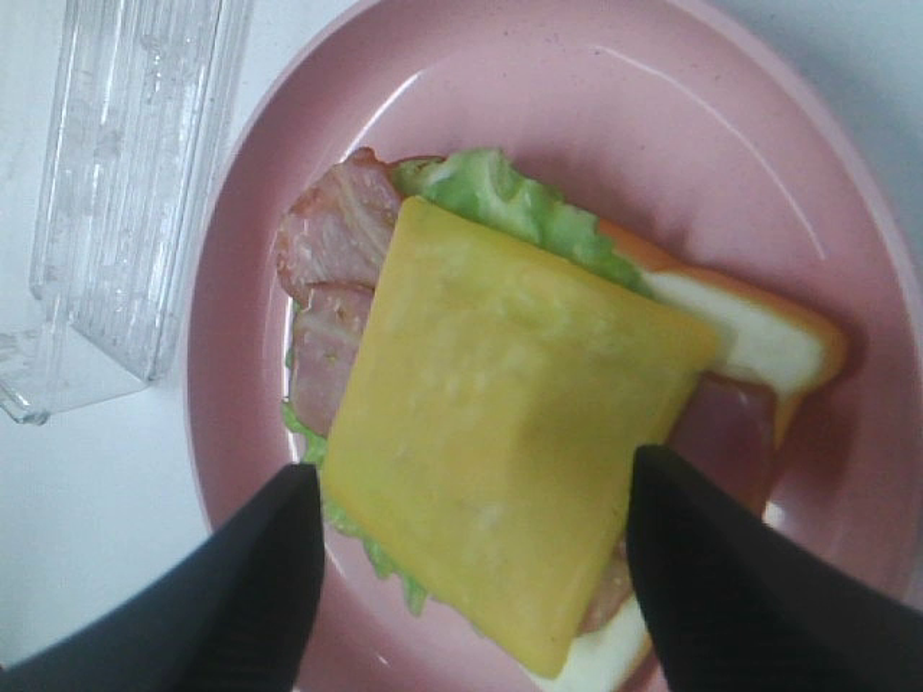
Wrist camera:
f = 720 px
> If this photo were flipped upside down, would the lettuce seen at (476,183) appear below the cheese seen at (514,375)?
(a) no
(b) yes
(b)
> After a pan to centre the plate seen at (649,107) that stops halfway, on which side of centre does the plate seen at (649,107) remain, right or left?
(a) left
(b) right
(b)
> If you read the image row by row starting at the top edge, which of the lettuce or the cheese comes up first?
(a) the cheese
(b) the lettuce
(b)
